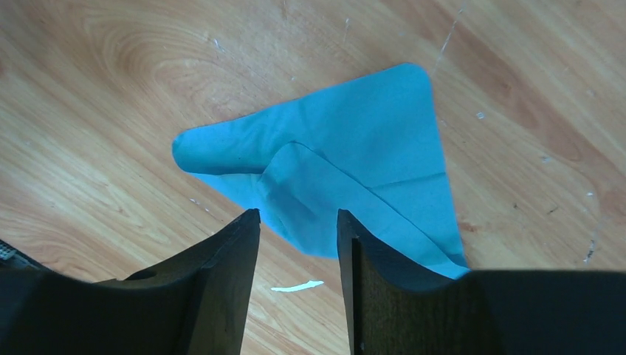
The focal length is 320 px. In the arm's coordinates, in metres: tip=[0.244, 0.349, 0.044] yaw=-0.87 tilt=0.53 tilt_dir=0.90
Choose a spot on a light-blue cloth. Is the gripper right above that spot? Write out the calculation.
Light-blue cloth: at (335, 151)
Where the gripper would land: (303, 198)
Error right in the image ≈ 0.017 m
Error up in the image ≈ 0.026 m
Image right, in the arm's axes = (cos(yaw), sin(yaw)) = (cos(-0.87), sin(-0.87)) = (0.645, -0.764)
Image up, in the arm's axes = (-sin(yaw), cos(yaw)) = (0.764, 0.645)
Move = error right · image right + error up · image up = 0.017 · (0.645, -0.764) + 0.026 · (0.764, 0.645) = (0.031, 0.004) m
Goal = tip + move = (0.244, 0.349) + (0.031, 0.004) = (0.275, 0.353) m
Distance to move = √(0.031² + 0.004²) = 0.031 m
Lined up (within 0.02 m)? 0.031 ≥ 0.02, so no
